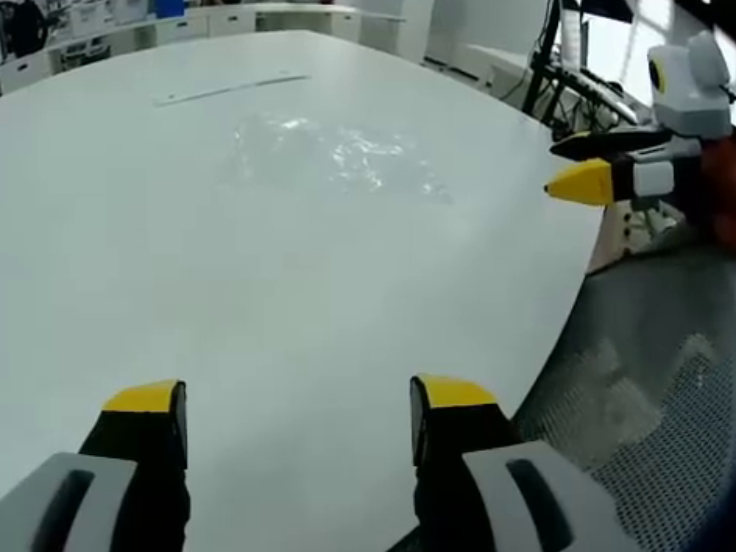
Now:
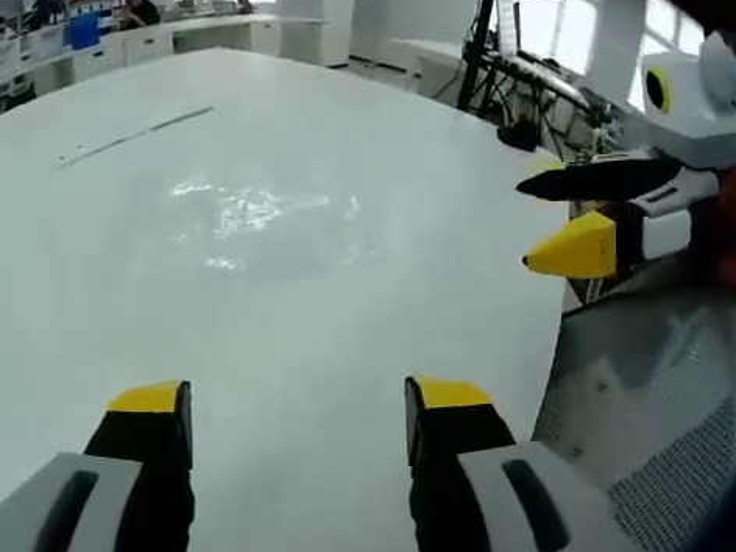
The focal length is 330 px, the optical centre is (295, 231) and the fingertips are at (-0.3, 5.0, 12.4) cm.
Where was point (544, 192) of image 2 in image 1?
[570, 153]
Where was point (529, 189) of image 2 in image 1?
[559, 151]
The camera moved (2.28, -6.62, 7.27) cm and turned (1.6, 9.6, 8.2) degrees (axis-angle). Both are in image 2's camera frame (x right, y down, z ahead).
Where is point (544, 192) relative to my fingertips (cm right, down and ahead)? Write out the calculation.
Match in image 1: (570, 153)
Lens distortion: too large to triangulate
Depth ≈ 19.5 cm
Right of the camera ≈ 18.9 cm
Down from the camera ≈ -3.0 cm
From the fingertips = (right, down, depth) - fingertips = (18.9, -3.0, 19.5) - (-0.3, 5.0, 12.4) = (19.2, -8.0, 7.1) cm
Would closing now pinch that exact spot? no
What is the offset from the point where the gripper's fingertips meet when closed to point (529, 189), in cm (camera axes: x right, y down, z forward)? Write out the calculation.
Match in image 1: (559, 151)
Lens distortion: too large to triangulate
Depth ≈ 20.7 cm
Right of the camera ≈ 18.2 cm
Down from the camera ≈ -3.3 cm
From the fingertips = (right, down, depth) - fingertips = (18.2, -3.3, 20.7) - (-0.3, 5.0, 12.4) = (18.5, -8.3, 8.3) cm
Would closing now pinch that exact spot? no
